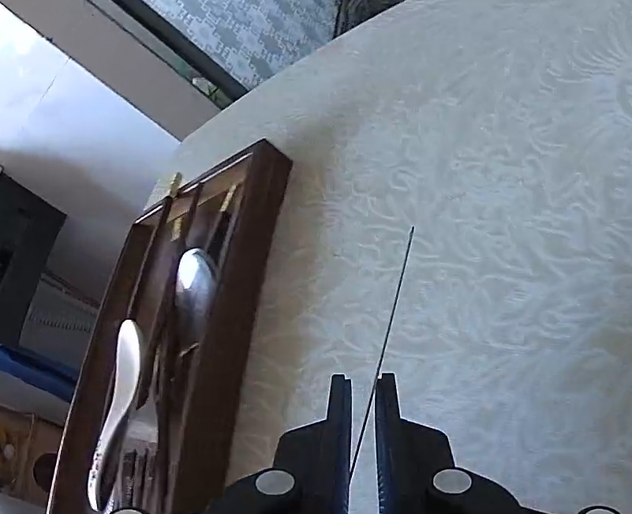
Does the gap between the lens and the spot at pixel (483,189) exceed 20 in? nope
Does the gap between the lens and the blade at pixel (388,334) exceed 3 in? yep
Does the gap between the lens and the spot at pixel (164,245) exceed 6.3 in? yep
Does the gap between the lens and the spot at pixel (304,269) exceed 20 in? nope
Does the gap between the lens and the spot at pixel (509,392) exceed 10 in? nope
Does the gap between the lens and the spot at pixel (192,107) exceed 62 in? nope
